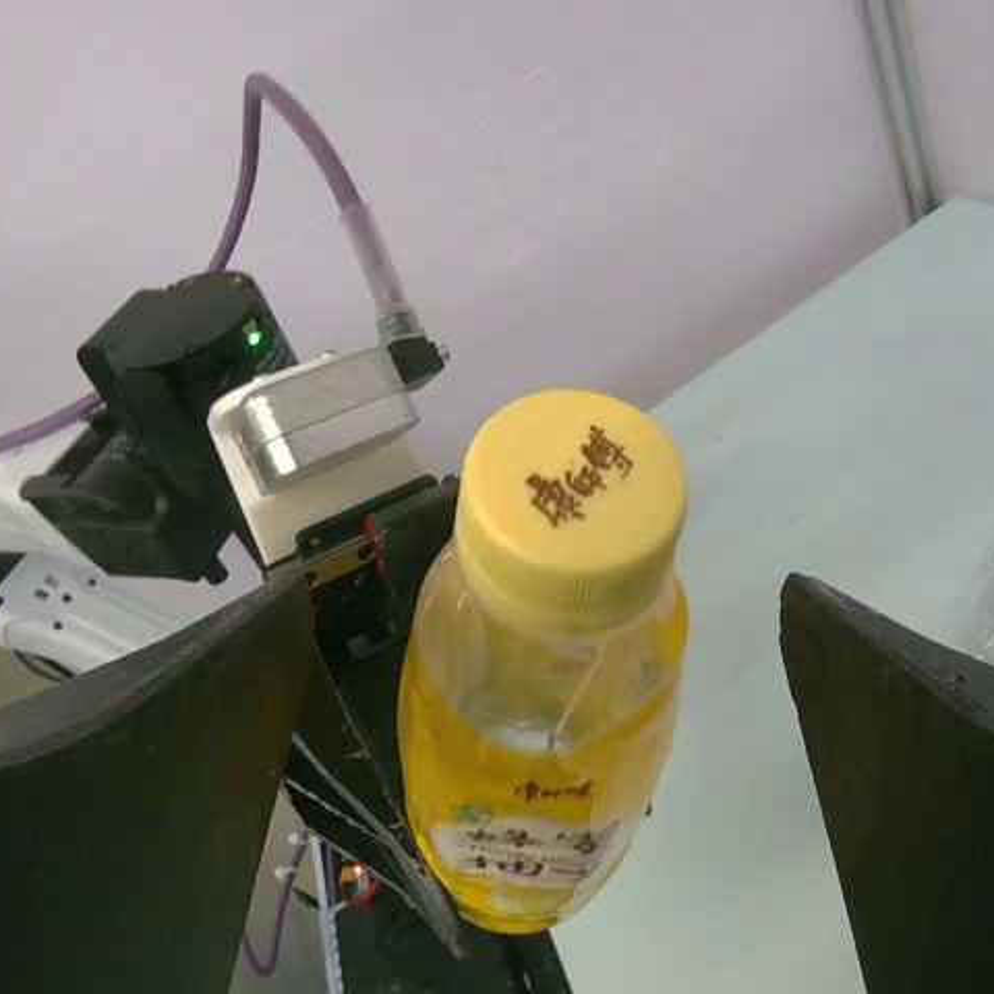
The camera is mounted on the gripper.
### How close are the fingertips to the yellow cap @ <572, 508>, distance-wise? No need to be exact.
Around 5cm.

